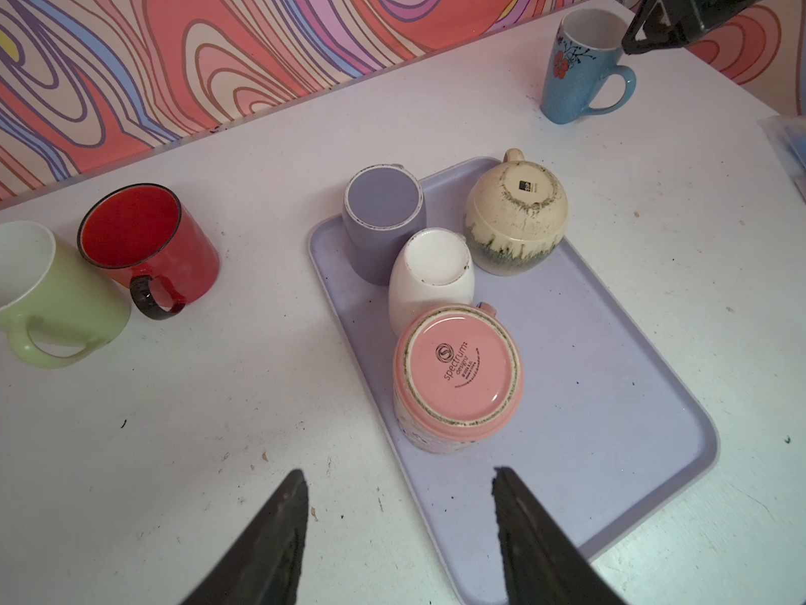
Q: Would you be wrong to say the lilac tray at (608, 438) is in neither the centre nor the left of the picture?
A: No
Q: Would pulling the red mug at (144, 240) to the left bring it closer to the centre of the photo?
A: No
Q: A puck slides from the green mug at (26, 299) horizontally toward the right border of the image. Will it go over the image's central vertical line?
A: Yes
